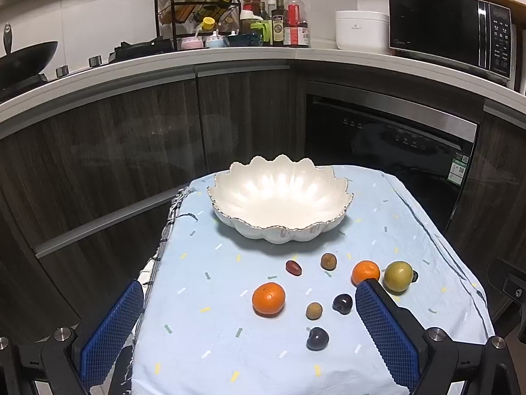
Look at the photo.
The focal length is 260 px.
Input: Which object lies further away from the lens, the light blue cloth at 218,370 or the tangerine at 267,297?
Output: the tangerine
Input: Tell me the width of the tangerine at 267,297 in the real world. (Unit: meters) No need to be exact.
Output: about 0.04 m
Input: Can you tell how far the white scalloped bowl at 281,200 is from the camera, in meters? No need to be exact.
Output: about 0.57 m
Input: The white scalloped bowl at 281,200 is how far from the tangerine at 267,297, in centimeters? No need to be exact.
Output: about 29 cm
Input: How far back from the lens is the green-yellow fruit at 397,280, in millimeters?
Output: about 323 mm
